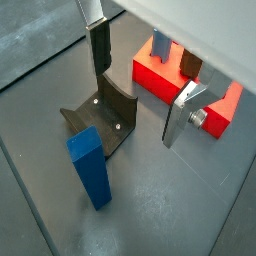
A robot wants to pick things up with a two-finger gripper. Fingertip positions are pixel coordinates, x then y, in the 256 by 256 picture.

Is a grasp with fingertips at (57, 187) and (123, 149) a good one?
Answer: Yes

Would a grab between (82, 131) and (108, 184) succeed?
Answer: Yes

